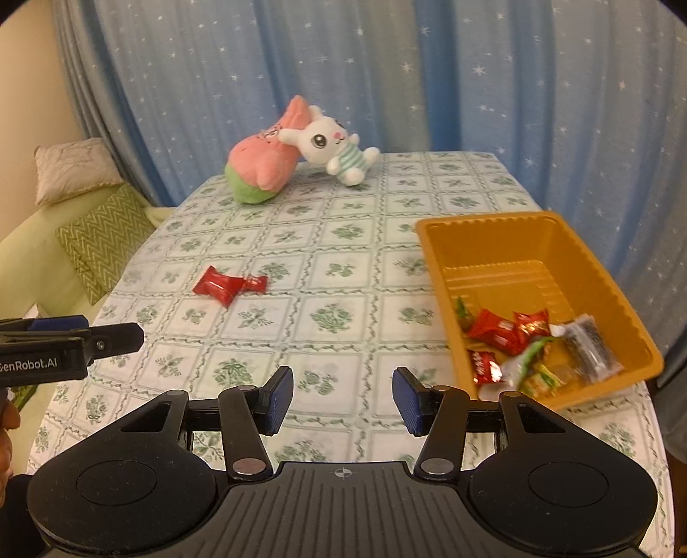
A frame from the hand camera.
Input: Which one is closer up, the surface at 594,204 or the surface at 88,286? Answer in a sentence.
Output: Of the surface at 594,204 and the surface at 88,286, the camera is closer to the surface at 594,204.
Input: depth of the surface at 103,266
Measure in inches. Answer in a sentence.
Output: In camera coordinates, the surface at 103,266 has a depth of 40.8 inches.
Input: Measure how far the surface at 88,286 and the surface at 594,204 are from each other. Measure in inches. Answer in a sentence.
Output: The estimated distance from the surface at 594,204 to the surface at 88,286 is 72.0 inches.
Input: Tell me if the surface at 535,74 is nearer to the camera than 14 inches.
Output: No
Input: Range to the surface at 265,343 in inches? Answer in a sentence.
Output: The scene depth at the surface at 265,343 is 14.7 inches.
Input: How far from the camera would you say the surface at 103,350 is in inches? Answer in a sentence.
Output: The distance from the camera to the surface at 103,350 is 6.1 inches.
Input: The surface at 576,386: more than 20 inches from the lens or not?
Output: No
